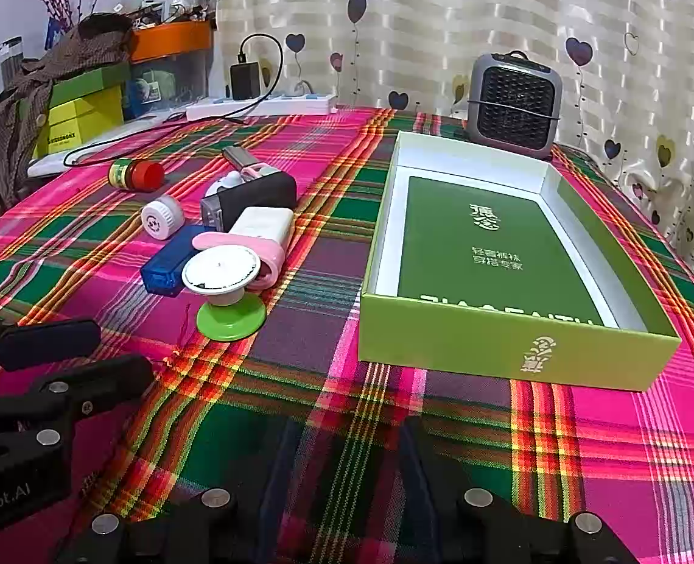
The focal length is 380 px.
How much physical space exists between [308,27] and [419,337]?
32.01 inches

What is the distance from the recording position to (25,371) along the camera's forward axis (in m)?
0.135

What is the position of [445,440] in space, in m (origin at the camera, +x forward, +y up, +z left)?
(0.123, -0.056, -0.036)

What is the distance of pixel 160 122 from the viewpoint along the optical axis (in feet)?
2.014

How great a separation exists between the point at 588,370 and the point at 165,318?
0.199 m

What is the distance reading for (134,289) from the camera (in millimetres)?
191

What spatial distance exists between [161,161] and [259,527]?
1.381 feet

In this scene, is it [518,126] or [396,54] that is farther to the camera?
[396,54]

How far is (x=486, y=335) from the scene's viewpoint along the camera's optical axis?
0.437 ft

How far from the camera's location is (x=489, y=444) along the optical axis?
12.1 cm

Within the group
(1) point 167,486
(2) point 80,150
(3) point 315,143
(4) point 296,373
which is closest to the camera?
(1) point 167,486

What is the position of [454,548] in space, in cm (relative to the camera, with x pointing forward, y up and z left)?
(6.0, -5.3, -2.2)

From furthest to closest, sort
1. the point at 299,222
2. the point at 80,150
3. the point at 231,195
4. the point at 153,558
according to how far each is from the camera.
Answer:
the point at 80,150 > the point at 299,222 > the point at 231,195 > the point at 153,558

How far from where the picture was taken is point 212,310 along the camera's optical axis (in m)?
0.166

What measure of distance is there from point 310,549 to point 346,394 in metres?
0.062

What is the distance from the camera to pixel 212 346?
0.157 meters

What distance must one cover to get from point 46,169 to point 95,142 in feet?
0.349

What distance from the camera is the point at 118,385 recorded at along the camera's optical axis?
0.118 m

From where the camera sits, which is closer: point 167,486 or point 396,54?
point 167,486

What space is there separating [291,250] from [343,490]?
0.480 ft

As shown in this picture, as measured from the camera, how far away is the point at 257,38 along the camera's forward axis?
2.300 feet

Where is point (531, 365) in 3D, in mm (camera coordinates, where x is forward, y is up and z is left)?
(138, -32, -76)
